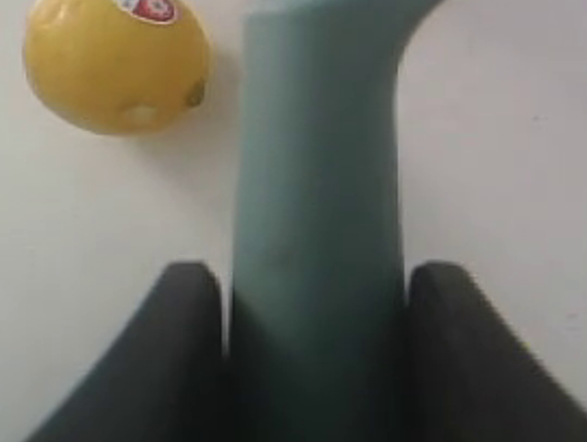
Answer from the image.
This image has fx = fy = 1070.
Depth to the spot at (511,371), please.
approximately 9 centimeters
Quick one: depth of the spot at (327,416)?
approximately 9 centimeters
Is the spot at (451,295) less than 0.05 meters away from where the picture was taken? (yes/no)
no
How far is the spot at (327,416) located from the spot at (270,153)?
approximately 3 centimeters
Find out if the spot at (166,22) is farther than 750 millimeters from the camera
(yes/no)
no
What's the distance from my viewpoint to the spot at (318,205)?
approximately 11 centimeters
